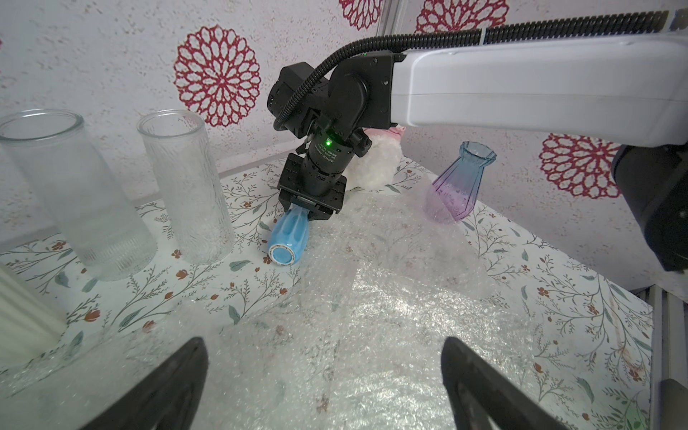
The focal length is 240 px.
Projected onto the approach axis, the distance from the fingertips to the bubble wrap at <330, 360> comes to 13 cm.
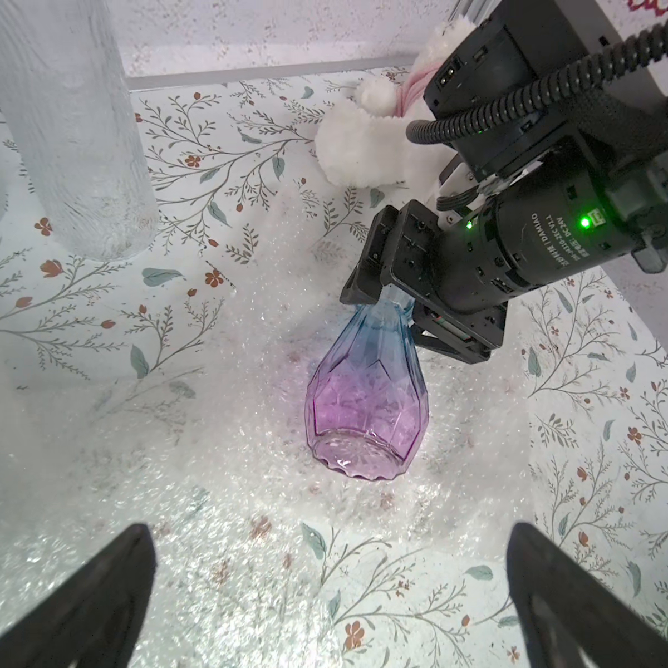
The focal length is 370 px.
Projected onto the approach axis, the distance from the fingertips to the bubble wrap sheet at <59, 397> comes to 16 cm.
